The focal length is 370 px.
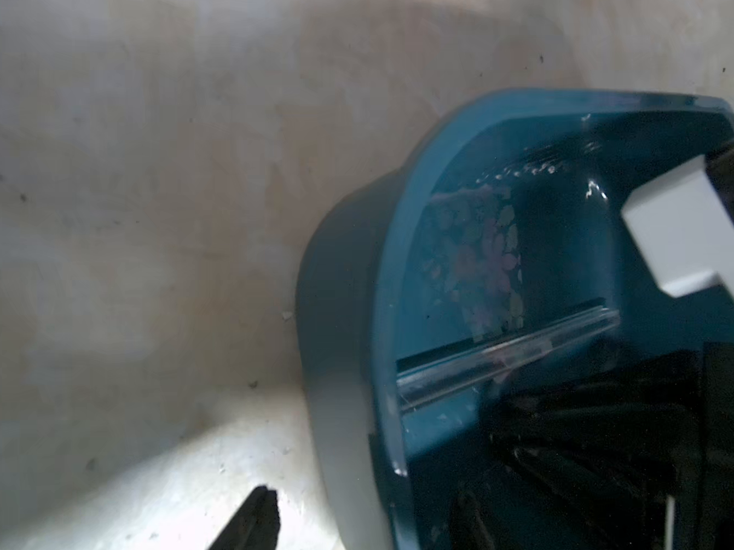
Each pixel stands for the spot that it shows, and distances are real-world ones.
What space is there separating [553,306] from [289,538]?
0.156 m

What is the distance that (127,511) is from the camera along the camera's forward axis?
100 millimetres

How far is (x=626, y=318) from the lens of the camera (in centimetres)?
21.9

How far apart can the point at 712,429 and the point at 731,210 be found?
0.062 m

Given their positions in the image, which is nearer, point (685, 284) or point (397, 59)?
point (685, 284)

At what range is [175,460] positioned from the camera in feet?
0.348

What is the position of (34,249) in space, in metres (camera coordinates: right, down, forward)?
(-0.080, -0.006, 0.089)

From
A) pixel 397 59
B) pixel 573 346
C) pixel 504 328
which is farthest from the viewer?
pixel 573 346

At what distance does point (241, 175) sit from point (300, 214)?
22 millimetres

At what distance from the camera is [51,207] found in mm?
91

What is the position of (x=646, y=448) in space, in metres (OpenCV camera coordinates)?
(0.088, 0.052, 0.112)

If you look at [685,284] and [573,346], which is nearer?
[685,284]

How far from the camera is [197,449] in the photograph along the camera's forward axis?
10.9 centimetres

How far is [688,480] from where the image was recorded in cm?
10.3

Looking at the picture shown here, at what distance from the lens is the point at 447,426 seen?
147 mm

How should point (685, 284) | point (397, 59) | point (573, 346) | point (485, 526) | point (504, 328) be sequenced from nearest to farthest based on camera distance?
point (485, 526) → point (685, 284) → point (397, 59) → point (504, 328) → point (573, 346)

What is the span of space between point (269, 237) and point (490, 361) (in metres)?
0.108

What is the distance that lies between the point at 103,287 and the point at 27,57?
5.2cm

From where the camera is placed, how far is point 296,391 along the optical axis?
0.416ft

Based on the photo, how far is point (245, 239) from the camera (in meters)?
0.116

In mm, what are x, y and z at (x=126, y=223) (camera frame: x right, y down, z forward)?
(-64, -13, 99)

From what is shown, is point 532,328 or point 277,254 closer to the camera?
point 277,254

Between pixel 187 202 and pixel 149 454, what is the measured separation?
68 mm
